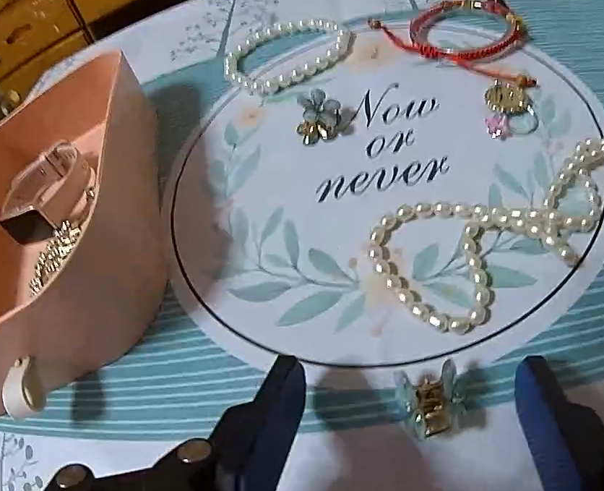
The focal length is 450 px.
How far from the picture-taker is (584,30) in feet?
0.626

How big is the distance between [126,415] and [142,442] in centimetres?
1.4

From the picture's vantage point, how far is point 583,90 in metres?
0.166

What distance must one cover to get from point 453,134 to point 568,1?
0.151 meters

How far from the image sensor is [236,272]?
0.552 ft

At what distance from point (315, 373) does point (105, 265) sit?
80 millimetres

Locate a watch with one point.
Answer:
(45, 191)

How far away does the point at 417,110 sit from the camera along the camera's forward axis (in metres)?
0.186

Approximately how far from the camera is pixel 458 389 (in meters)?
0.119

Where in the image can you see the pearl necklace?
(482,295)

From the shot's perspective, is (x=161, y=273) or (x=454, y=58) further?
(x=454, y=58)

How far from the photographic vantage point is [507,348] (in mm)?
120

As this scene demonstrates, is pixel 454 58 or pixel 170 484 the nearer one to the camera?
pixel 170 484

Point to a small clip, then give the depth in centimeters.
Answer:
[432,403], 11.8 centimeters

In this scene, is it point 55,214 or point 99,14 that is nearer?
point 55,214

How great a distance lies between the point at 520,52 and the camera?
0.631 ft

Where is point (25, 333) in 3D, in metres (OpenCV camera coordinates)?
(-0.103, 0.030, 0.137)

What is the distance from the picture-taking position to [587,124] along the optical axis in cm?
15.5

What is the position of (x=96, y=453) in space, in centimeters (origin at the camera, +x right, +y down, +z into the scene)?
(-8.4, 7.7, 14.6)

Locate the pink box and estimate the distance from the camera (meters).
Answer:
[67,299], 0.136 meters

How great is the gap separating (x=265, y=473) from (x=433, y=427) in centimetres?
5.4
